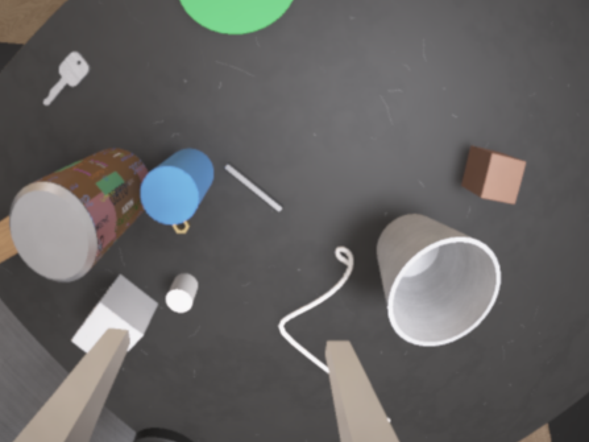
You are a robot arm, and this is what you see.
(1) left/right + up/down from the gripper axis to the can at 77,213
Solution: Left by 9.4 cm / up by 1.6 cm.
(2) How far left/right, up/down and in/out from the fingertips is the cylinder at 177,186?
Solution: Left by 4.6 cm / up by 1.7 cm / forward by 13.9 cm.
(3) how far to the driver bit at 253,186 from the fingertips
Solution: Approx. 20.2 cm.
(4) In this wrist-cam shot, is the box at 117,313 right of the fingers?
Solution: No.
